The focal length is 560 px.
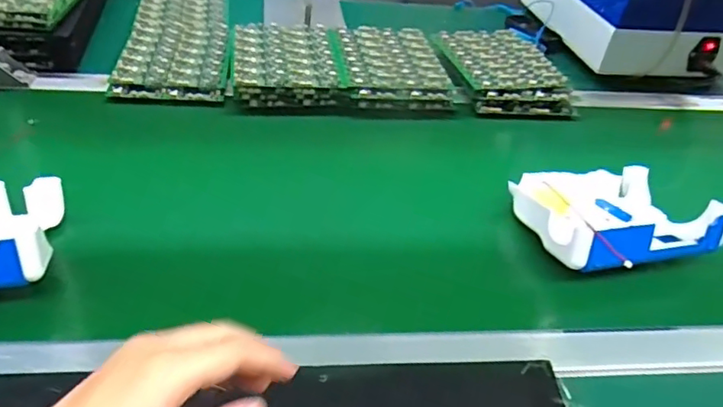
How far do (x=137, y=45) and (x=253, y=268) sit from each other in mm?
506

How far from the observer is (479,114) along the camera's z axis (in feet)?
2.669

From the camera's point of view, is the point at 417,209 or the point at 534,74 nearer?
the point at 534,74

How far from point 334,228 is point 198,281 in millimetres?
300

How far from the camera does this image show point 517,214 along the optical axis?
624mm

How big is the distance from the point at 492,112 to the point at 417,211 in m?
0.442

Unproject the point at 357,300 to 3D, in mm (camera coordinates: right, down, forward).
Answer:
(-9, 212, 1218)

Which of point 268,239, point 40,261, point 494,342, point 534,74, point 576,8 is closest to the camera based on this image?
point 40,261

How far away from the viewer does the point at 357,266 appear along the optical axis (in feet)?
3.979

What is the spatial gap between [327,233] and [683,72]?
69.9cm

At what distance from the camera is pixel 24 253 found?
0.438 m

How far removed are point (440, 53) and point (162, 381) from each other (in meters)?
0.712

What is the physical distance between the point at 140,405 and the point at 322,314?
3.193 feet

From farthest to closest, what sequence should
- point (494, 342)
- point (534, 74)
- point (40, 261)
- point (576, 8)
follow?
point (576, 8)
point (534, 74)
point (494, 342)
point (40, 261)

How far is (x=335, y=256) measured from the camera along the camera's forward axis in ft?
3.944

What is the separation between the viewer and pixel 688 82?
3.003 ft

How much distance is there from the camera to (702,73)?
0.901 m

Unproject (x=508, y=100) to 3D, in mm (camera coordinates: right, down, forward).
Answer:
(208, -146, 804)

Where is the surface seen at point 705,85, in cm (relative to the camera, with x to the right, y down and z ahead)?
(54.7, -18.7, 92.1)

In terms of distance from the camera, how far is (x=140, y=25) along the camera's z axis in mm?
857

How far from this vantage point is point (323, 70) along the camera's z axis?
2.572 feet

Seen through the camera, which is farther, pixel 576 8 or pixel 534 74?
pixel 576 8

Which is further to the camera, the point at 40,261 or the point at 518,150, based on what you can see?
the point at 518,150
